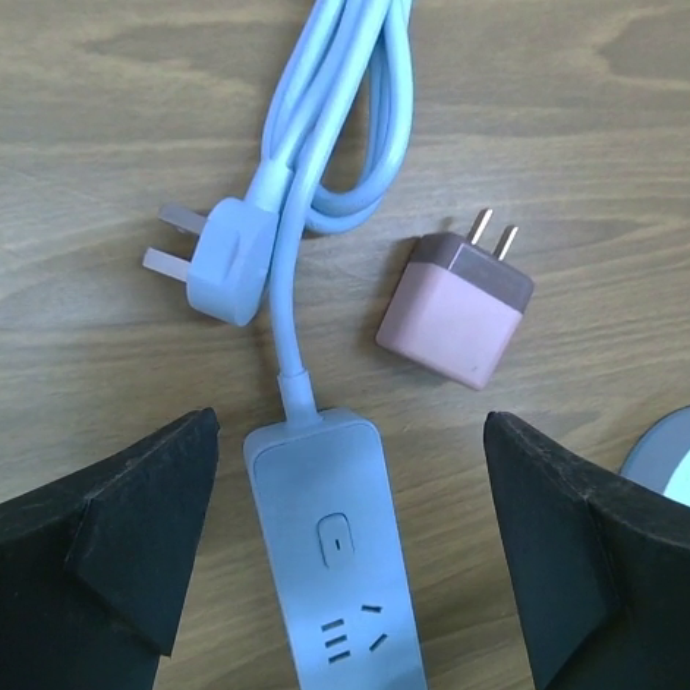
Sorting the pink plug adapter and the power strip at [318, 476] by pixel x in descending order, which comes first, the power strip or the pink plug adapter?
the pink plug adapter
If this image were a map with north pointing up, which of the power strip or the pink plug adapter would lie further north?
the pink plug adapter
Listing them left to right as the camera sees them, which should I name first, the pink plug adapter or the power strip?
the power strip
